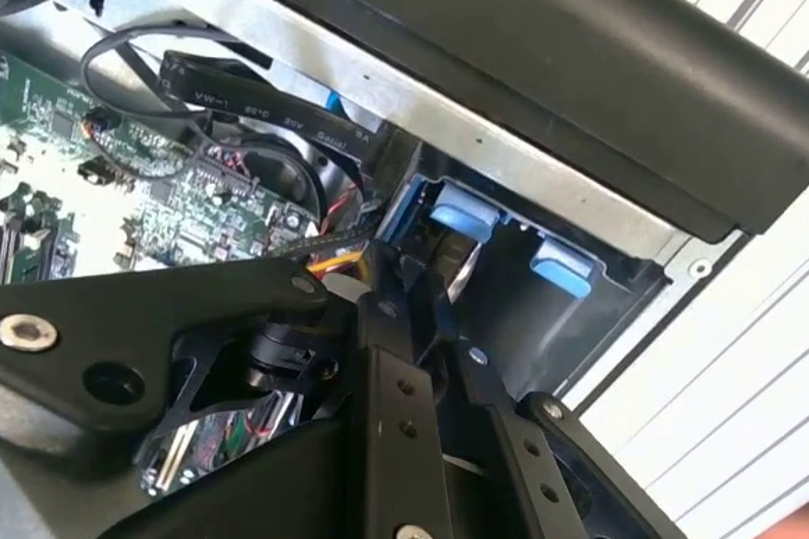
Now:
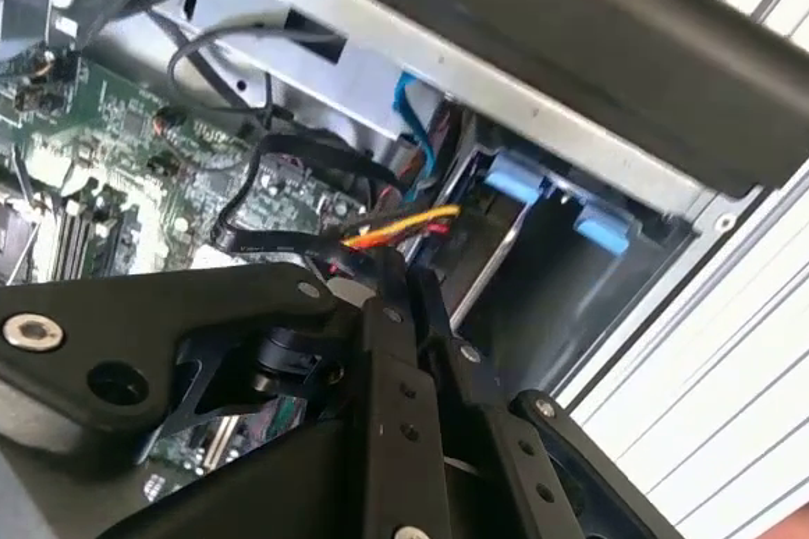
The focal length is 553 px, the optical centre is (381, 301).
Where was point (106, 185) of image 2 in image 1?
[38, 192]
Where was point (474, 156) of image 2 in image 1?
[421, 182]
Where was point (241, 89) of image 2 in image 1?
hidden
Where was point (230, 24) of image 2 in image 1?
[146, 21]
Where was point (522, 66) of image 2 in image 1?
[464, 86]
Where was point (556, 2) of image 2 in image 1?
[502, 10]
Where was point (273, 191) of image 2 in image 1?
[218, 201]
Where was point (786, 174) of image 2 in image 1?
[771, 217]
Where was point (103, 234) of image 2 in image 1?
[34, 246]
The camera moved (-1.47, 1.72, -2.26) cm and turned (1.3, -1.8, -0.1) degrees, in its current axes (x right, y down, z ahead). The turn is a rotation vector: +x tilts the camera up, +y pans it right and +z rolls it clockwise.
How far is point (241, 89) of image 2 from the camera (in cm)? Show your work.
Match in image 1: hidden, so can't triangulate
Depth: about 31.0 cm
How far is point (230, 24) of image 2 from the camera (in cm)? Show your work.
Match in image 1: (146, 21)
Lens distortion: small
Without the rotation = (146, 21) rotated by (-1.3, 1.8, 0.1) degrees = (169, 40)
Shift in x = 169 - 230 = -61 px
Pixels from centre = 169 - 381 = -212 px
Depth = (focal length * move right - pixels from centre * move ahead) / shift = (553 * (-1.47) - (-212) * (-2.26)) / (-61) = (-812.91 - 479.12) / (-61) = -1292.03 / (-61) = 21.2 cm
